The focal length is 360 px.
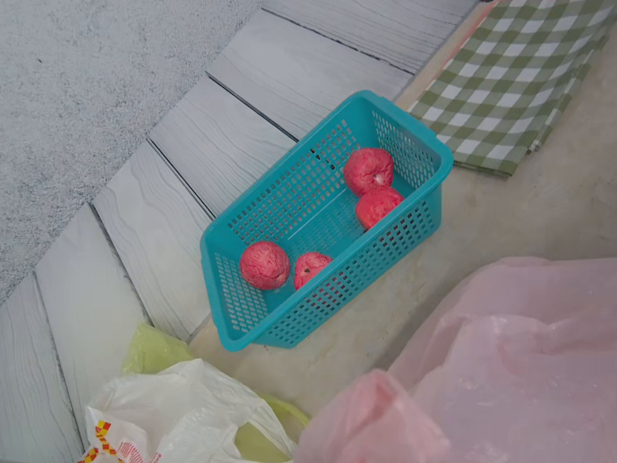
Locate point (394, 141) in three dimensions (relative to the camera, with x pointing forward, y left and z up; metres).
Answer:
(0.514, -0.121, 0.113)

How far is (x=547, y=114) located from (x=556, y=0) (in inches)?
8.41

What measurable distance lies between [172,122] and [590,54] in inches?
23.95

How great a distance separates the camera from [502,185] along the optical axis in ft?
1.513

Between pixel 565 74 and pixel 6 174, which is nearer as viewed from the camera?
pixel 565 74

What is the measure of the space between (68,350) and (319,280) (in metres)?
0.456

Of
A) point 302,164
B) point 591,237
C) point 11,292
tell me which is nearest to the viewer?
point 591,237

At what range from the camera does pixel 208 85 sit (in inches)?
25.22

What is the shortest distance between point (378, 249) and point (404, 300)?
0.225 feet

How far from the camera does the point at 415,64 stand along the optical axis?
70.0cm

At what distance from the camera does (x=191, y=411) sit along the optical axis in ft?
1.279

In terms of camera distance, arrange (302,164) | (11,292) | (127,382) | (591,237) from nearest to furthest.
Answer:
1. (591,237)
2. (127,382)
3. (302,164)
4. (11,292)

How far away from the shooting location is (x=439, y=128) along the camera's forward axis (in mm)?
560

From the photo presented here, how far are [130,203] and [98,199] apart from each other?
0.057m

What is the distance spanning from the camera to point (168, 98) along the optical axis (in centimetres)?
64.9

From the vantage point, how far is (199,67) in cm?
65.5

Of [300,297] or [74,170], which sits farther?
[74,170]

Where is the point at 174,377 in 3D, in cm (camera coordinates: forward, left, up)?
(44.6, 16.5, -17.3)

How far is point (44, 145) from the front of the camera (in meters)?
0.581

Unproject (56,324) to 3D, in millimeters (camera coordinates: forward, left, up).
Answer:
(604, 407, -144)

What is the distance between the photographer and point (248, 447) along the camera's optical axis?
15.54 inches

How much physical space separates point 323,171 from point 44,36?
396mm
